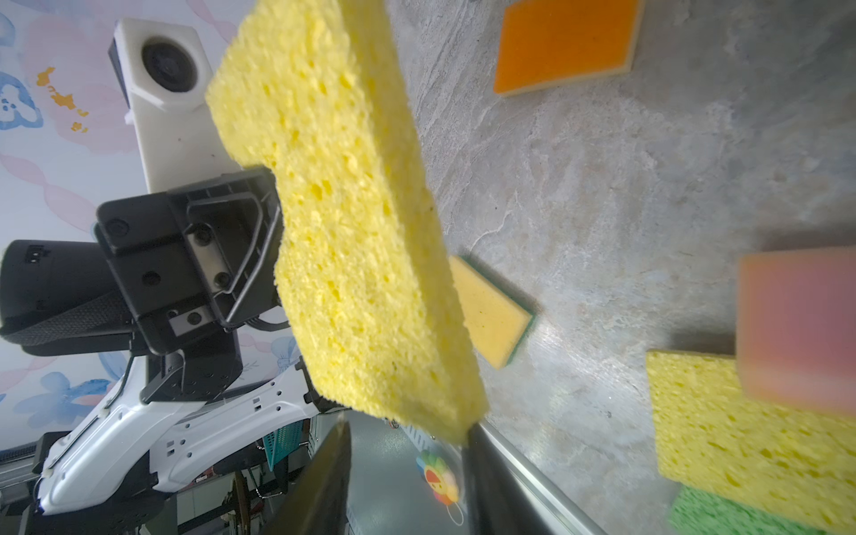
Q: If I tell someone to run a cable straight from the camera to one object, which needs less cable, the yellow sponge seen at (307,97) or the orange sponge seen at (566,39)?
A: The yellow sponge.
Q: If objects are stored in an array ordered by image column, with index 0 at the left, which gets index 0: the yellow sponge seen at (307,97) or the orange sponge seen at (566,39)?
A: The yellow sponge.
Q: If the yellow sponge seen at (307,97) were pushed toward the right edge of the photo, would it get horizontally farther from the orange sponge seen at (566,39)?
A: No.
